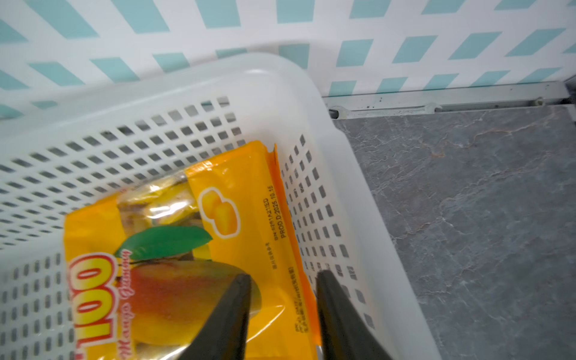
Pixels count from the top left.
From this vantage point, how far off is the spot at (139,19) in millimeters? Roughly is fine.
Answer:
165
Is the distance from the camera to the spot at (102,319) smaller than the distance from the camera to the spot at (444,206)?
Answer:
yep
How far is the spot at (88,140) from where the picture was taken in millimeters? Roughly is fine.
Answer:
144
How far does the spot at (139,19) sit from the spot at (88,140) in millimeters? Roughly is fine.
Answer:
101
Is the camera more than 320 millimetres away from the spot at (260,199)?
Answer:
nope
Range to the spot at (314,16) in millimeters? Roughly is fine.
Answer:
170
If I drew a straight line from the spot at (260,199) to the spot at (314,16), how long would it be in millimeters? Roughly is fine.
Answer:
150
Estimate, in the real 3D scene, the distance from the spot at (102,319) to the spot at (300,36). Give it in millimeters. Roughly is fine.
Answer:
241
